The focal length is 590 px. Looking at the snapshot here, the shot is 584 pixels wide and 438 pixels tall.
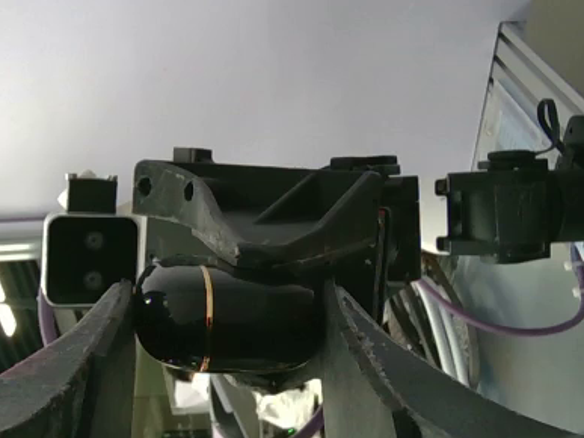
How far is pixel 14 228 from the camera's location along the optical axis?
856mm

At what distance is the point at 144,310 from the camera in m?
0.130

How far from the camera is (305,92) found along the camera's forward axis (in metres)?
0.764

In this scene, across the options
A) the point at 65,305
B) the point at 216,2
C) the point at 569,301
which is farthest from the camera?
the point at 216,2

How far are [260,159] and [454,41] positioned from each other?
0.291 metres

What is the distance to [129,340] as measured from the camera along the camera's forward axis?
0.110 m

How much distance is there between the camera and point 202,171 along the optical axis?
228 millimetres

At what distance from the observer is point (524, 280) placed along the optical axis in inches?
28.27

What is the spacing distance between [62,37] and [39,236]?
0.309 metres

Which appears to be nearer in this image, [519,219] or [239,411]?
[519,219]

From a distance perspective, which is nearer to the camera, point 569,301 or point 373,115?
point 569,301

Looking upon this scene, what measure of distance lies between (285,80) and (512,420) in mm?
708

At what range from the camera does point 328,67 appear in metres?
0.745

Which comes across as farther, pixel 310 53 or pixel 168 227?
pixel 310 53

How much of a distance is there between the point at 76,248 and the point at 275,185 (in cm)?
10.4

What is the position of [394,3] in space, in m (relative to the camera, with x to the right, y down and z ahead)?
(0.120, -0.253, 0.702)

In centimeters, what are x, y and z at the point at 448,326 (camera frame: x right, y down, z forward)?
(21.0, 14.5, 81.3)

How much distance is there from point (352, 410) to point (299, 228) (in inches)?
2.75

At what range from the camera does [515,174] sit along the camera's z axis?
464 mm

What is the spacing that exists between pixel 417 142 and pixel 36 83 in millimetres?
507

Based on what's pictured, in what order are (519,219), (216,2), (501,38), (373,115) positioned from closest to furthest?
(519,219), (216,2), (501,38), (373,115)

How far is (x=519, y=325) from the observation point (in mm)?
740

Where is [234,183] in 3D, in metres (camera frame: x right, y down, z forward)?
(-0.022, -0.013, 0.223)
